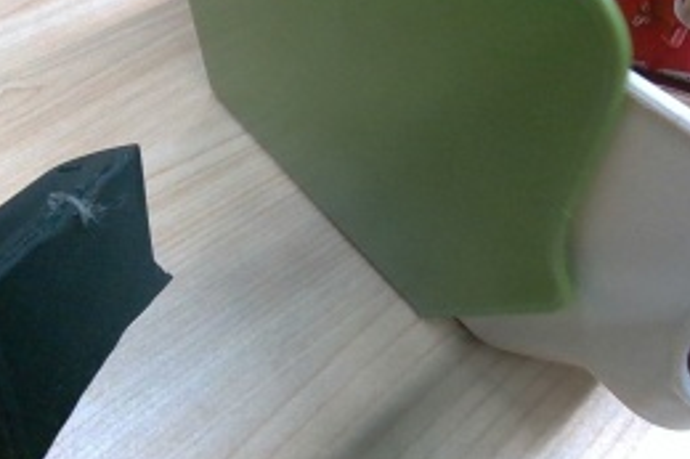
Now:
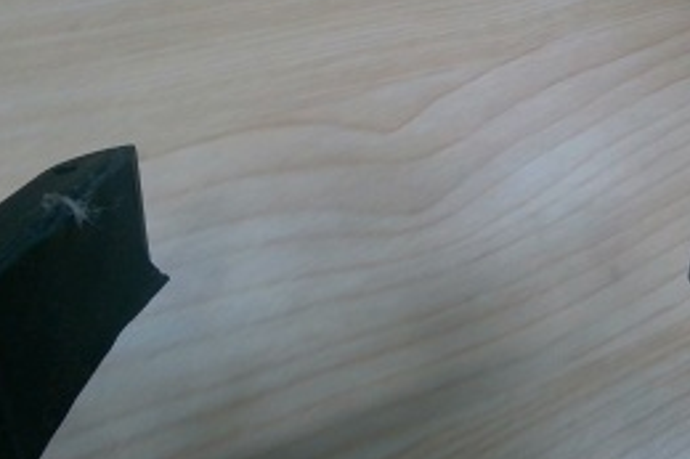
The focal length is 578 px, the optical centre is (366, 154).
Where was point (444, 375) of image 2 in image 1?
out of view
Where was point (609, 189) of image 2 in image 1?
out of view
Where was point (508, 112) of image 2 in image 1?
out of view
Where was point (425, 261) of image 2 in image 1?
out of view
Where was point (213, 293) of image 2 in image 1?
out of view
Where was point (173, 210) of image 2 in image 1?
out of view
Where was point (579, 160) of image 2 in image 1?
out of view
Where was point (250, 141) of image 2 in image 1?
out of view
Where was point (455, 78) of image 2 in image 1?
out of view
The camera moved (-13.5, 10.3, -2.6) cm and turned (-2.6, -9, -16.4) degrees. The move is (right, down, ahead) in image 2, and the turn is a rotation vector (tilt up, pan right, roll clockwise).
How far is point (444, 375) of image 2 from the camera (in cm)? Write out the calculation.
In image 1: out of view, so can't triangulate
Depth ≈ 12.7 cm
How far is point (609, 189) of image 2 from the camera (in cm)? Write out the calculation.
In image 1: out of view, so can't triangulate
Depth ≈ 15.5 cm
